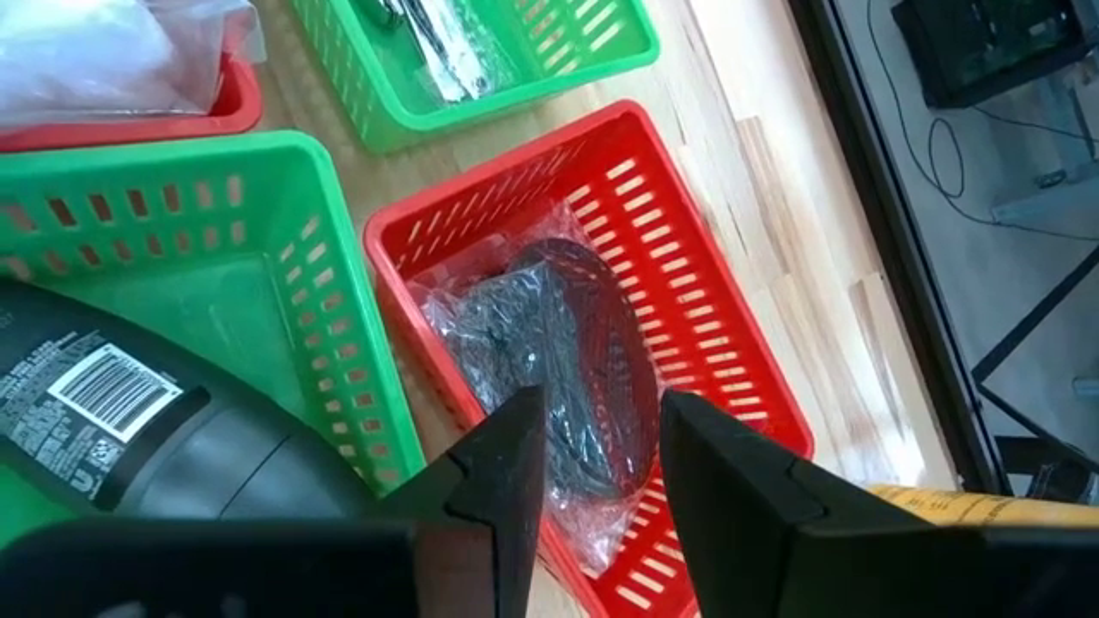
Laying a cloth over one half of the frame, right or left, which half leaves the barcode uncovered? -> right
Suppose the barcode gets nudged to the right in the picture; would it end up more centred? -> yes
